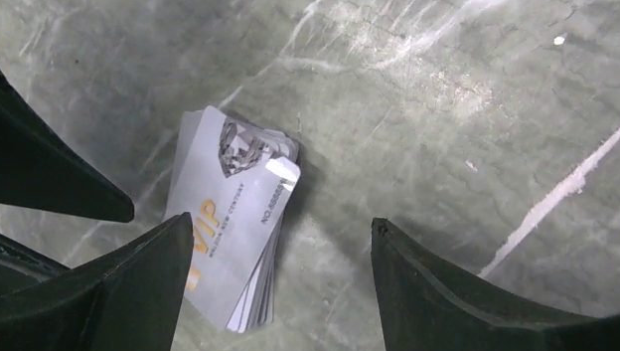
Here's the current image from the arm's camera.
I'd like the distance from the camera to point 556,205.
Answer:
13.2 cm
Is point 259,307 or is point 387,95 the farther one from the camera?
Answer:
point 259,307
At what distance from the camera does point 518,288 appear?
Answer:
13.9 cm
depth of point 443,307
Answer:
7.6 cm
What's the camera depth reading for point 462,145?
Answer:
14.4 cm
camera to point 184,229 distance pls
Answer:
13.7 cm
